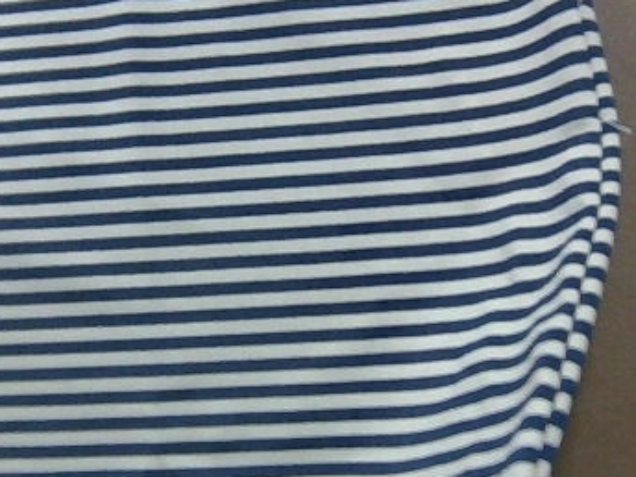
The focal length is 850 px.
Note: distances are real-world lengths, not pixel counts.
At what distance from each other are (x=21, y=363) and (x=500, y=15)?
149mm

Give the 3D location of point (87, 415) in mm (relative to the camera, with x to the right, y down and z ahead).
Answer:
(-57, 44, 221)

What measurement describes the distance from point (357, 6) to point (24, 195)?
3.87 inches

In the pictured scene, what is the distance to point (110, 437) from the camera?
220 millimetres

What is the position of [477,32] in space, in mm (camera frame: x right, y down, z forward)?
(40, -52, 211)

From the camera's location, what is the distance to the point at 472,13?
212mm

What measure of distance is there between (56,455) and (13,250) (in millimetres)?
53

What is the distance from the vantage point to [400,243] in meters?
0.21

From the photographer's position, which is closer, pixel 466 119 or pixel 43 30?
pixel 466 119

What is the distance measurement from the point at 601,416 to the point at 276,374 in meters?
0.08

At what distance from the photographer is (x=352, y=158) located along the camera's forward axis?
0.698 feet

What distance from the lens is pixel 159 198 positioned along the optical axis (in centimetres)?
22.2

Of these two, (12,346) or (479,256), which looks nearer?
(479,256)

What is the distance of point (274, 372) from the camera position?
21.2 centimetres

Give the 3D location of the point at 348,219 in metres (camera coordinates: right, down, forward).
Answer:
(0.008, -0.005, 0.211)

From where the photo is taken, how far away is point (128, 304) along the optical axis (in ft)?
0.72

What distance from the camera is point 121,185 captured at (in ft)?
0.73

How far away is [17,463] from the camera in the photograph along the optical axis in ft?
0.73

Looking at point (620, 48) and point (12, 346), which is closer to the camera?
point (620, 48)

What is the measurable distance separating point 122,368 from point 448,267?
0.279 feet

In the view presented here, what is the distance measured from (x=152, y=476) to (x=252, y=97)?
0.10m
